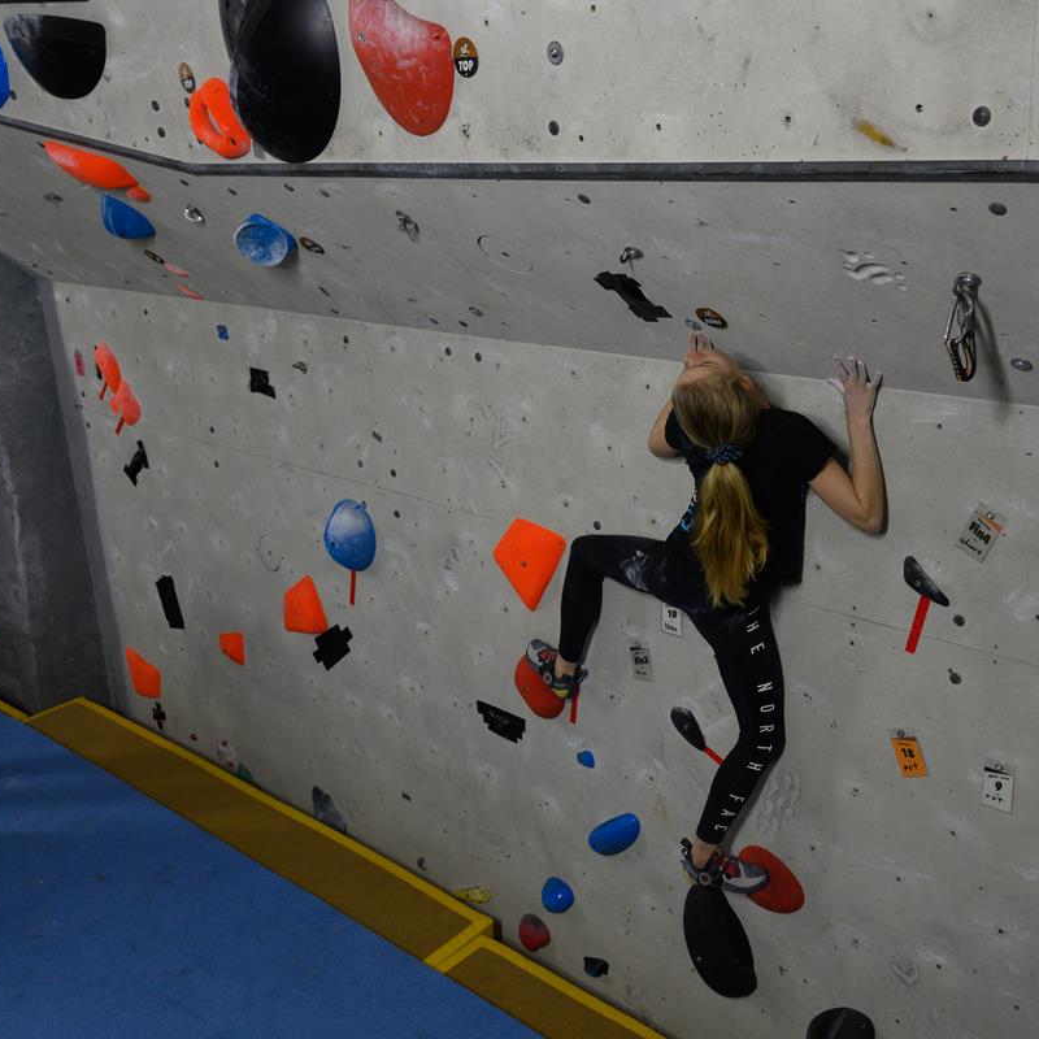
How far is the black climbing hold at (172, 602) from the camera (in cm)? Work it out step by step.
Opposite edges: (163, 574), (177, 630)
Physical size ~ 21.0 cm
Apparent size = sqrt((177 - 163)**2 + (630 - 574)**2) = 58 px
Focal length ~ 1090 px
Depth = focal length * physical size / apparent size = 1090 * 21.0 / 58 = 394.7 cm
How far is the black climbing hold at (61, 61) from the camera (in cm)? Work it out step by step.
Opposite edges: (8, 41), (107, 41)
Physical size ~ 20.9 cm
Apparent size = 107 - 8 = 99 px
Depth = focal length * physical size / apparent size = 1090 * 20.9 / 99 = 230.1 cm
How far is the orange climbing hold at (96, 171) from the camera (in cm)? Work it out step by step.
Opposite edges: (46, 153), (146, 189)
Physical size ~ 25.5 cm
Apparent size = sqrt((146 - 46)**2 + (189 - 153)**2) = 106 px
Depth = focal length * physical size / apparent size = 1090 * 25.5 / 106 = 262.2 cm
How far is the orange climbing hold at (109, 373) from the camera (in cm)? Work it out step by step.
Opposite edges: (103, 343), (113, 395)
Physical size ~ 18.8 cm
Apparent size = sqrt((113 - 103)**2 + (395 - 343)**2) = 53 px
Depth = focal length * physical size / apparent size = 1090 * 18.8 / 53 = 386.6 cm
